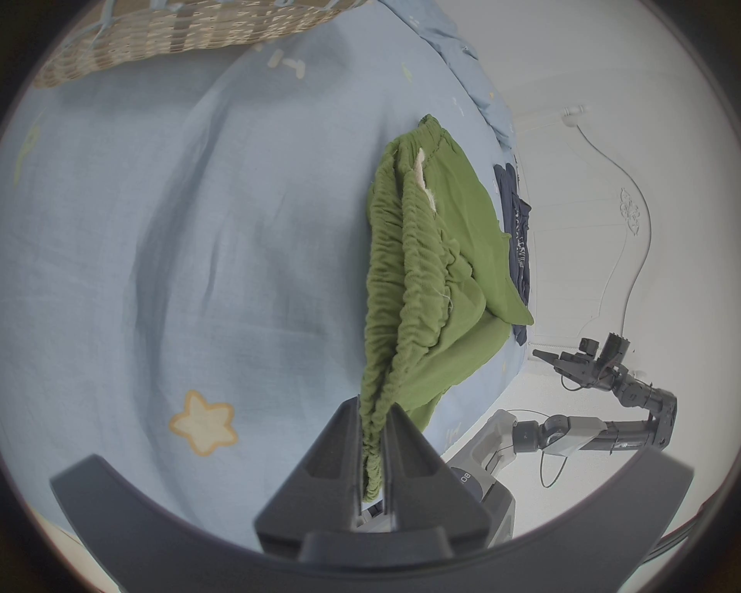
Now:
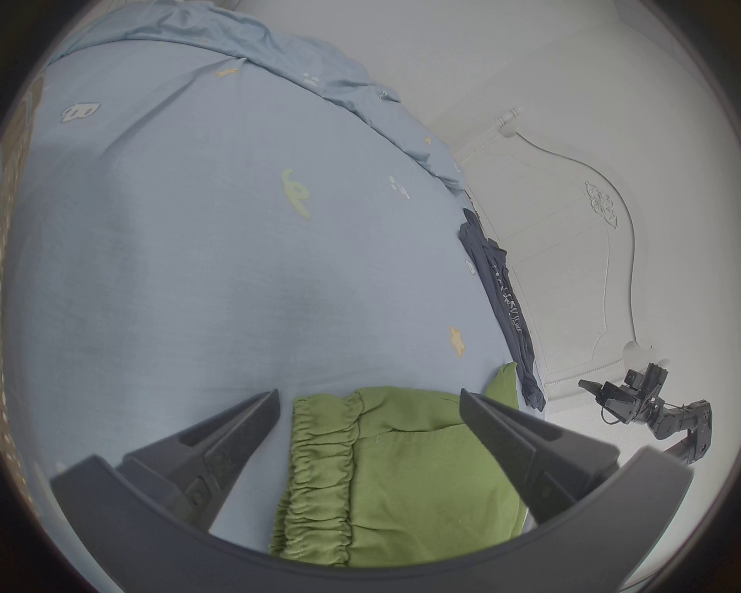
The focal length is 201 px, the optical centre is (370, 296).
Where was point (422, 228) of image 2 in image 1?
[467, 134]
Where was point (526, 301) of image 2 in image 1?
[536, 263]
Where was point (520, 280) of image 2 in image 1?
[537, 245]
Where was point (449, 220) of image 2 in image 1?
[489, 153]
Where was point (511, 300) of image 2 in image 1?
[522, 246]
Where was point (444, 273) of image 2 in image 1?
[473, 163]
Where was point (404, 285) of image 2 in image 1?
hidden
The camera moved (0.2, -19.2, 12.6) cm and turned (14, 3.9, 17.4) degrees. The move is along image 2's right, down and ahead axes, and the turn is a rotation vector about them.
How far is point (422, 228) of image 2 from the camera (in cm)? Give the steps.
Same point in image 1: (467, 134)
Lens distortion: too large to triangulate
Depth by eye ≈ 28.8 cm
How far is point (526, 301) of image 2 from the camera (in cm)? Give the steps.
Same point in image 1: (536, 263)
Lens distortion: too large to triangulate
Depth by eye ≈ 72.9 cm
